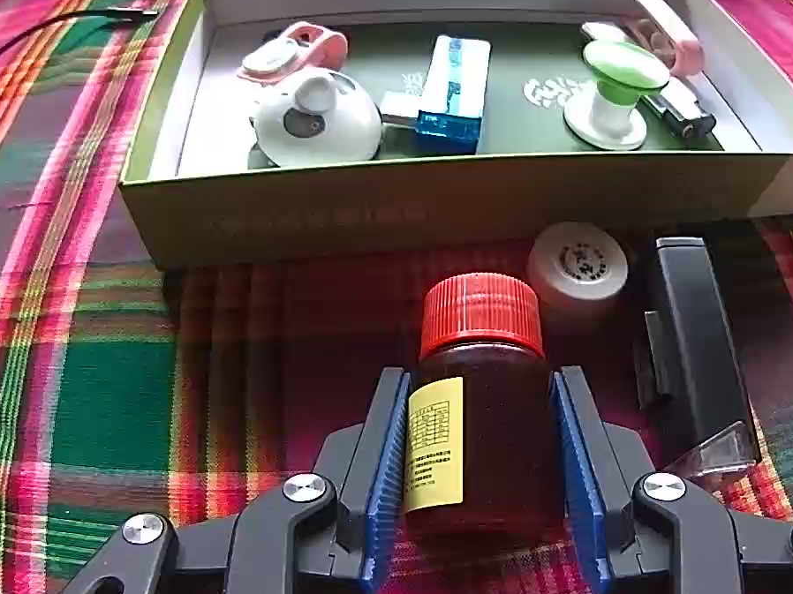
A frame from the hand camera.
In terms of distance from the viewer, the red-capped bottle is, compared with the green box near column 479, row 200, closer.
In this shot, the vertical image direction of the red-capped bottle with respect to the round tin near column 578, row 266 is down.
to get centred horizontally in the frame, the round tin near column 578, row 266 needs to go left.
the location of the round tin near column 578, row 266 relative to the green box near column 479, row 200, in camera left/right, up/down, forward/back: 2.6 cm to the right, 1.8 cm down and 0.5 cm back
